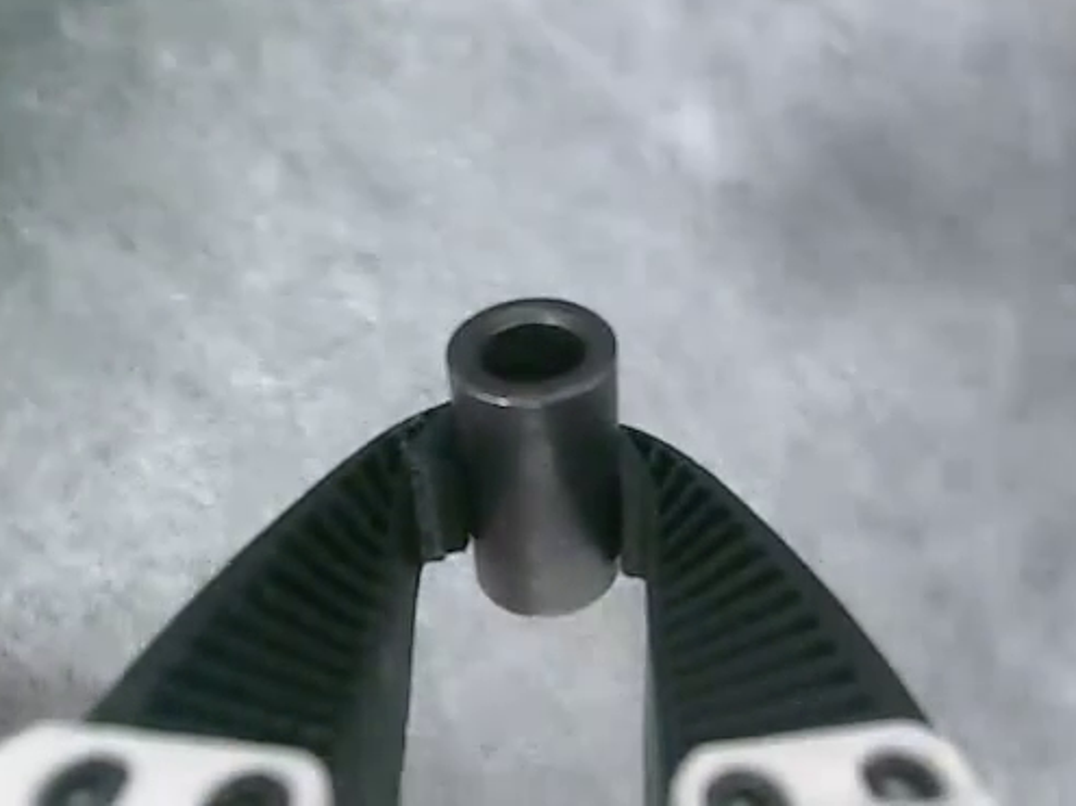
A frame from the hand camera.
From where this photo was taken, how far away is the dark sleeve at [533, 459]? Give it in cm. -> Approx. 11.3 cm
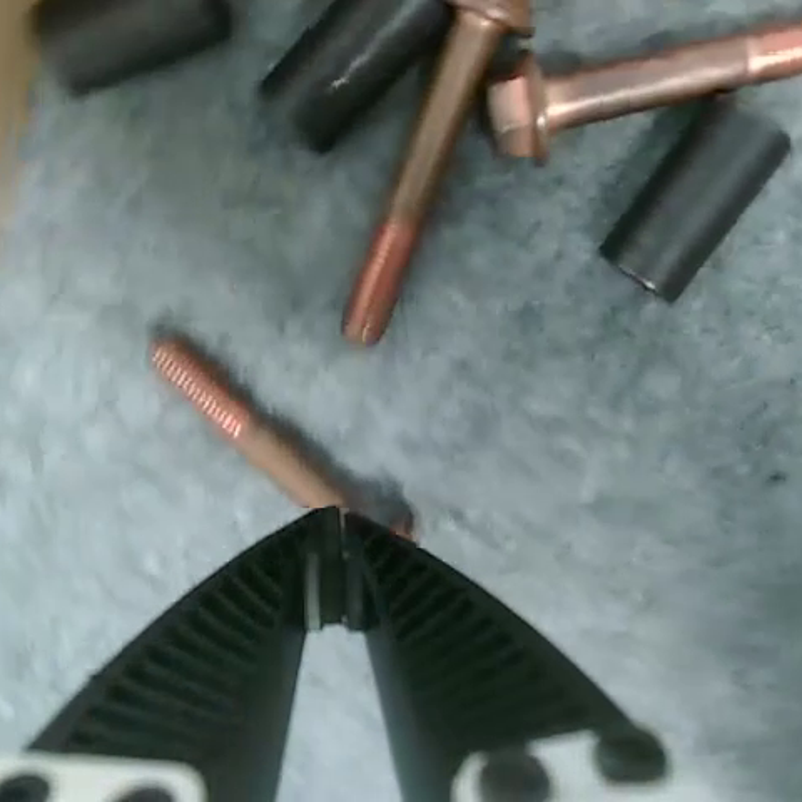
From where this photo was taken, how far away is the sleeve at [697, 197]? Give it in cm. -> Approx. 13.6 cm
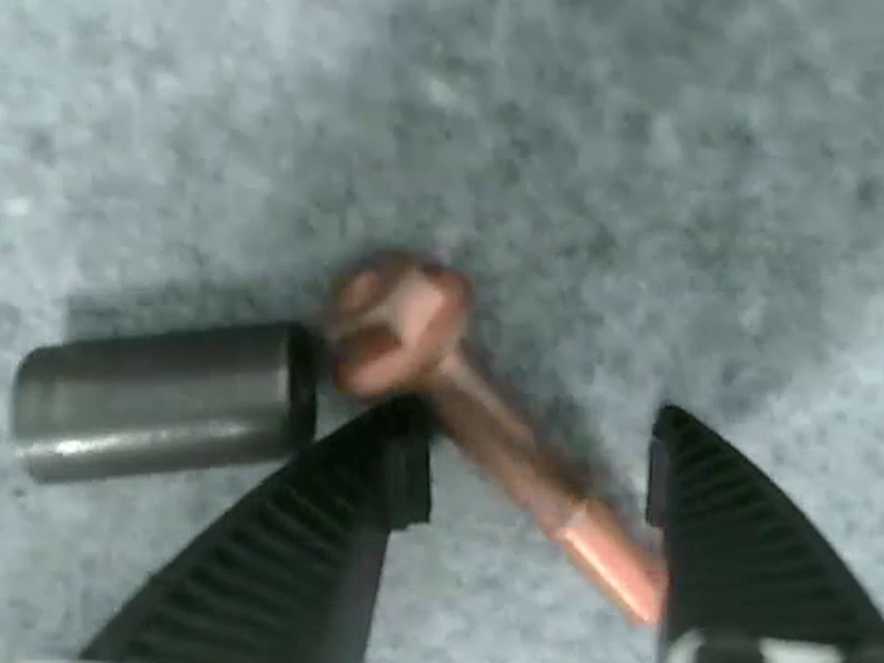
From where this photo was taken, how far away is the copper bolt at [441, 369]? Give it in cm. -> Approx. 11.4 cm
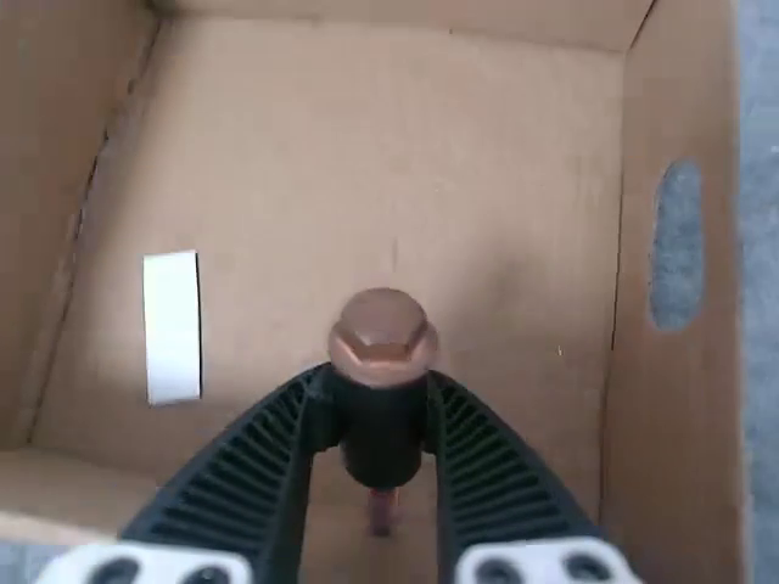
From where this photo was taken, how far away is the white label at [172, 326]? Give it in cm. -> Approx. 19.2 cm
